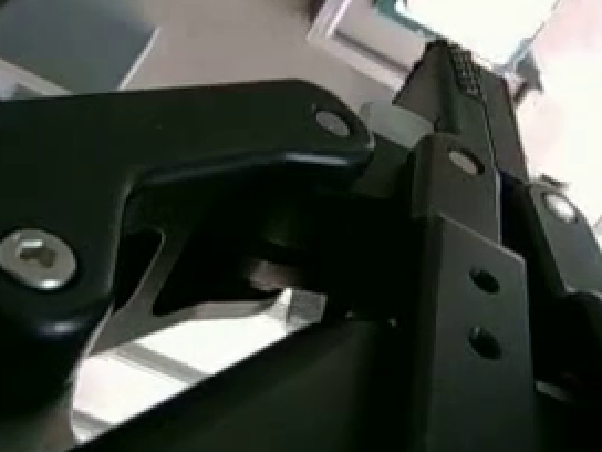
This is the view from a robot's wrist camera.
How much further away from here is the point at (282, 43) than the point at (567, 293)? Reply in plain English.
Answer:
Depth difference is 116 mm.
How much further away from here is the point at (279, 18) than the point at (264, 300)? Reply in plain English.
Answer:
Depth difference is 106 mm.
how far past the point at (151, 107) is the point at (583, 23), depth-wise
Reply in plain English.
Answer:
The point at (583, 23) sits 106 mm further back.
How far away from the viewer does the point at (229, 284) sit? Reply in plain English.
Answer:
Depth: 113 mm.
